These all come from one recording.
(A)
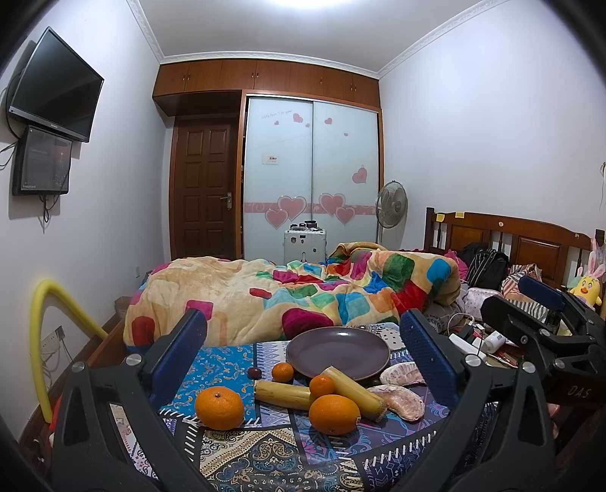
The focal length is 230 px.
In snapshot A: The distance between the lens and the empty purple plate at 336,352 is 0.42 metres.
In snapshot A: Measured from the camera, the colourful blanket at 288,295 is 0.75 metres away.
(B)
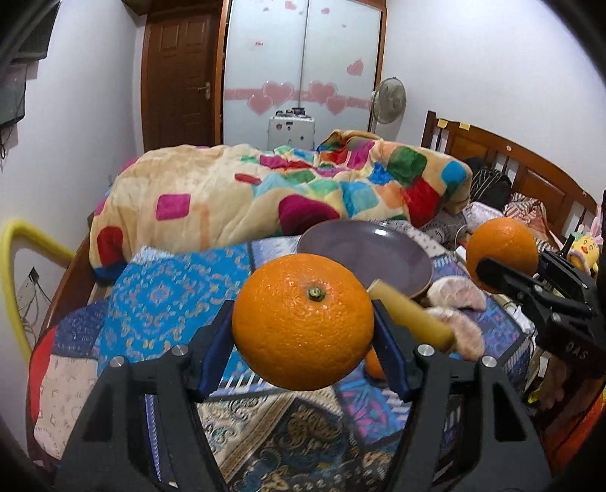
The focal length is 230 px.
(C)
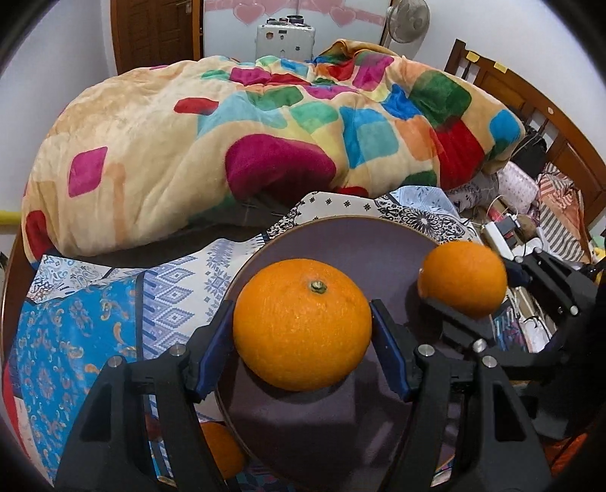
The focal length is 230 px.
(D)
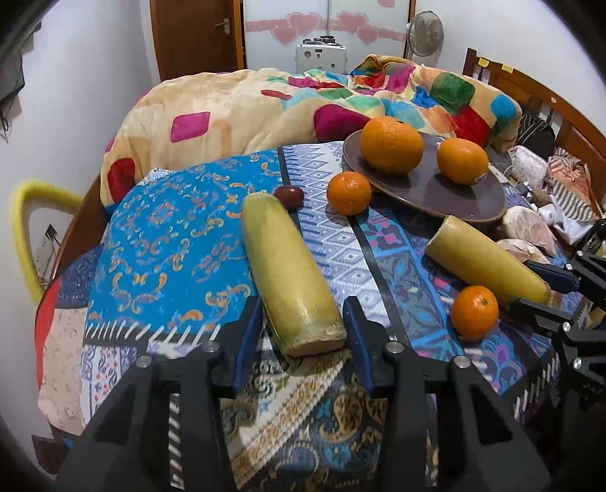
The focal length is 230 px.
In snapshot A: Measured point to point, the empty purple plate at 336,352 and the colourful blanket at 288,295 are 0.36 metres apart.
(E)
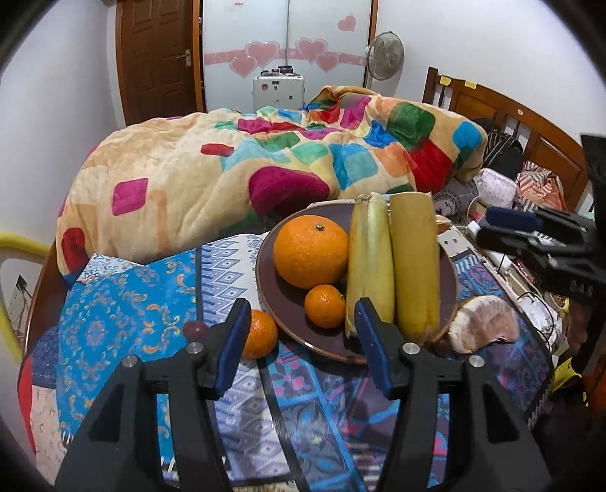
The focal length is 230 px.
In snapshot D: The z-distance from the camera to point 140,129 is 0.42 metres.
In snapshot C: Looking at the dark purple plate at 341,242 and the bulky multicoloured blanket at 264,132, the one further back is the bulky multicoloured blanket.
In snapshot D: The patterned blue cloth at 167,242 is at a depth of 0.17 metres.
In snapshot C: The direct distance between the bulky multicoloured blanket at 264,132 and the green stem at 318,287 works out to 0.25 metres.
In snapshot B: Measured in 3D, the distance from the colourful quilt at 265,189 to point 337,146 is 0.77 metres.
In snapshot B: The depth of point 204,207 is 0.51 metres.
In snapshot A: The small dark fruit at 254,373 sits 0.35 metres from the camera.
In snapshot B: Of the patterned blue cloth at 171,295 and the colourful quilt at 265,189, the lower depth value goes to the patterned blue cloth.
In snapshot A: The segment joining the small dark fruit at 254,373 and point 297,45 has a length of 2.65 metres.
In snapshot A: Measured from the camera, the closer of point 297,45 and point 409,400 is point 409,400.
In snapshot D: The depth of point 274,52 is 1.40 metres.
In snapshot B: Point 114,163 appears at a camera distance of 1.49 metres.
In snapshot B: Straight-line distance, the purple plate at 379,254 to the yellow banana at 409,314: 0.16 metres.
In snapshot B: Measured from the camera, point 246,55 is 1.44 metres away.
